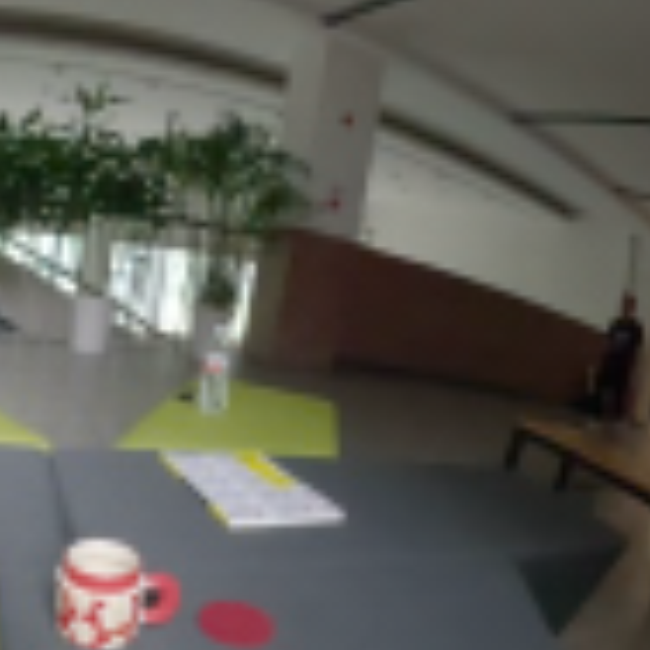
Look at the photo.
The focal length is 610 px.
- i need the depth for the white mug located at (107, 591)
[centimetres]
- 50.8 cm
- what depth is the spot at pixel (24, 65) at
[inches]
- 245.1 in
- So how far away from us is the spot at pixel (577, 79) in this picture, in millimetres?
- 4414 mm
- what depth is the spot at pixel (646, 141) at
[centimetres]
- 506.3 cm
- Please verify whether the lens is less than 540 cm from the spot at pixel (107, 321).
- yep
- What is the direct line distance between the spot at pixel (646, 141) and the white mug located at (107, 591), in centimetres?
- 612.4 cm
